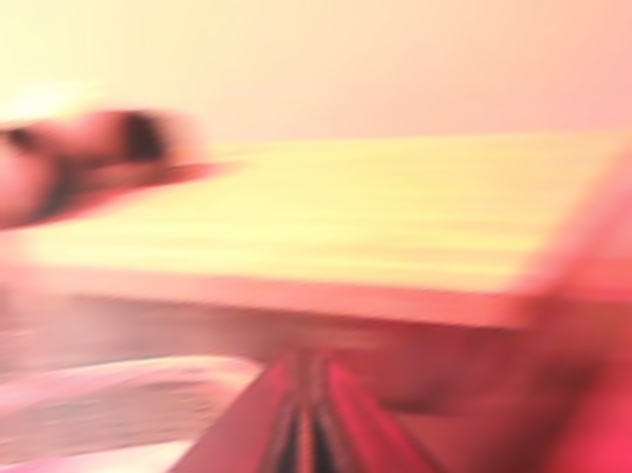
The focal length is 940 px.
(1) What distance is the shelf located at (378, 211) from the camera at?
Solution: Around 0.565 m
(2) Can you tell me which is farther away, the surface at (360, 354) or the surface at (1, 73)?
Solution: The surface at (1, 73)
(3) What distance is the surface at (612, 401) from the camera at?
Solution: Around 0.568 m
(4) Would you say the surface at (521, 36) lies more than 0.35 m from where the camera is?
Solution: Yes
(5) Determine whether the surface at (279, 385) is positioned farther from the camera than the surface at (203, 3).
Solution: No
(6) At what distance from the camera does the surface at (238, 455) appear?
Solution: Around 0.100 m
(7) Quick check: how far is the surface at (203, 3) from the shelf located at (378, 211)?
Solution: Around 0.417 m
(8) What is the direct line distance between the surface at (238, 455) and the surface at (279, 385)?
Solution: Around 0.019 m
